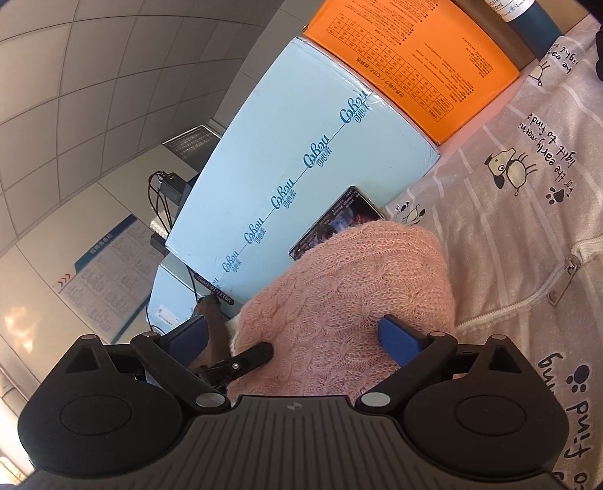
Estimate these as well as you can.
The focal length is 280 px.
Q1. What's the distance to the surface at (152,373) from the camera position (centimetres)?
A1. 6.8

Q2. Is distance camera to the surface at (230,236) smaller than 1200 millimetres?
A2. yep

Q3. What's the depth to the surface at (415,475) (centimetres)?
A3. 3.3

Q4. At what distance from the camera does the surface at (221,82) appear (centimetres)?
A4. 352.0

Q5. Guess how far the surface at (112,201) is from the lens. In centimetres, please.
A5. 255.7

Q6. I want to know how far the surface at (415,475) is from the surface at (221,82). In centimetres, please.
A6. 442.4

